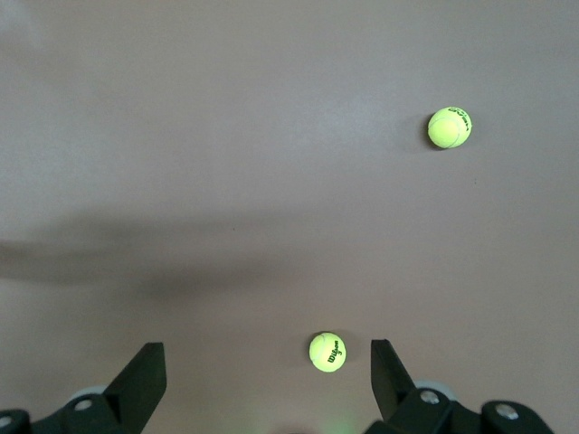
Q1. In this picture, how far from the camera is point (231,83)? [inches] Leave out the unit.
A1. 24.1

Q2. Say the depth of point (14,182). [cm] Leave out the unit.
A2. 64.3

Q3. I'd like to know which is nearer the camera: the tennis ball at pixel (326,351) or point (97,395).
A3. point (97,395)

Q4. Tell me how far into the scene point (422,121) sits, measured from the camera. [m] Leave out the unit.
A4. 0.616

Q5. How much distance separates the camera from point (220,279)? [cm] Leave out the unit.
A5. 66.9

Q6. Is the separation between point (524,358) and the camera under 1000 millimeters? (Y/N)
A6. Y

